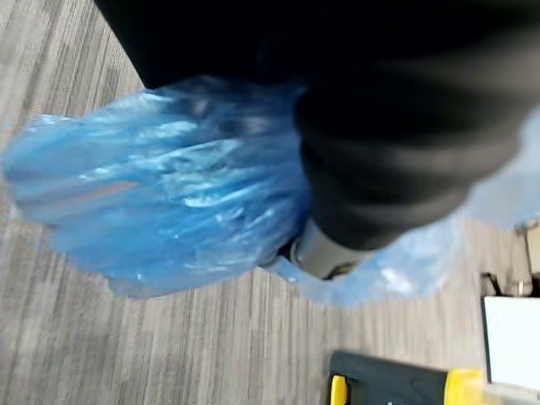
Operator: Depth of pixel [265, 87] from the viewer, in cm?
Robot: Approximately 8.6 cm.
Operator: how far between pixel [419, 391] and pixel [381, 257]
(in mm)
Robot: Approximately 1009 mm.
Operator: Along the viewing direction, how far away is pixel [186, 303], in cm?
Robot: Approximately 69.2 cm.
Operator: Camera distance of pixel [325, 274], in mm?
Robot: Approximately 103 mm.
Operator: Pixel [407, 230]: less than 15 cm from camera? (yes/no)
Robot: Yes.
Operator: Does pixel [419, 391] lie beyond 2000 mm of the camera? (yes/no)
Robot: No.
